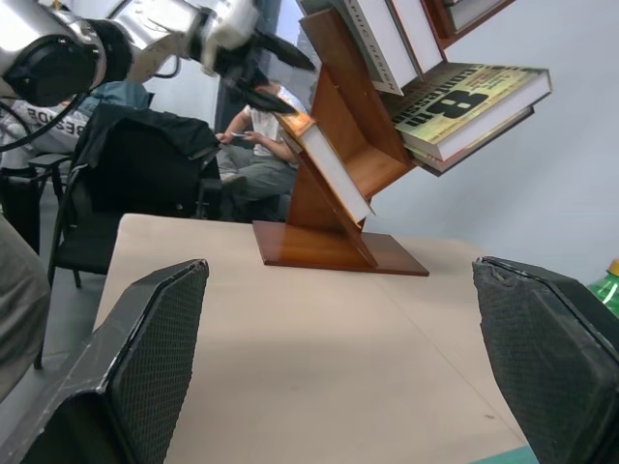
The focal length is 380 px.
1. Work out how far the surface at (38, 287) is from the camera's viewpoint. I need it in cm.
72.7 centimetres
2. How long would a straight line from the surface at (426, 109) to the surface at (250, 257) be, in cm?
34.3 centimetres
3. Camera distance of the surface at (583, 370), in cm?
6.0 centimetres
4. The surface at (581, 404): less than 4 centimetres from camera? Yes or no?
no
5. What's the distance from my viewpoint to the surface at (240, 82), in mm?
454 millimetres
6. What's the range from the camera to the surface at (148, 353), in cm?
6.6 centimetres
